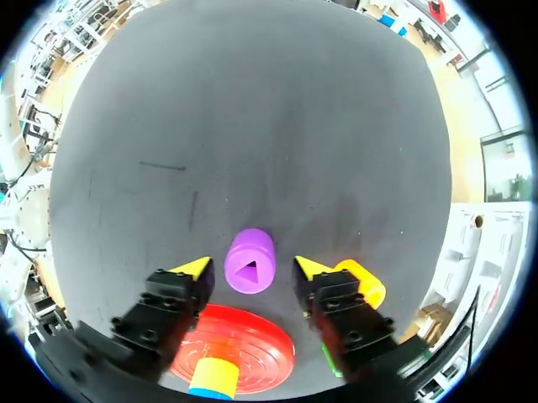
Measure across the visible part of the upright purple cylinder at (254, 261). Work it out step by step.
Actual size: about 3.0 cm
Edge pixels: (224, 261), (275, 261)
Size in the image = 275 - 224 = 51 px
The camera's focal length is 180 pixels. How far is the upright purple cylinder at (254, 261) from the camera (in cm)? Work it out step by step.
Depth = focal length * actual size / size in the image = 180 * 3.0 / 51 = 10.6 cm
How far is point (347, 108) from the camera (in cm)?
14.2
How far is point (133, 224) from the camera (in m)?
0.150
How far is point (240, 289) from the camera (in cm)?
10.0
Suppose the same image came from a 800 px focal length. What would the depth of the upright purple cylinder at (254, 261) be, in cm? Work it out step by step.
Depth = focal length * actual size / size in the image = 800 * 3.0 / 51 = 47.1 cm
